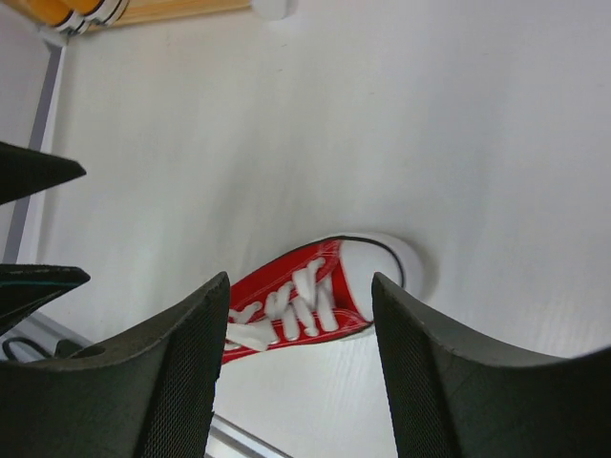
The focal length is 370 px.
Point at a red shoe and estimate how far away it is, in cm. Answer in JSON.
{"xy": [308, 298], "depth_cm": 29.3}
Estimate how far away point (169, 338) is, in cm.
8.4
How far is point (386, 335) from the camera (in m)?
0.12
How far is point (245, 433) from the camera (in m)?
0.37
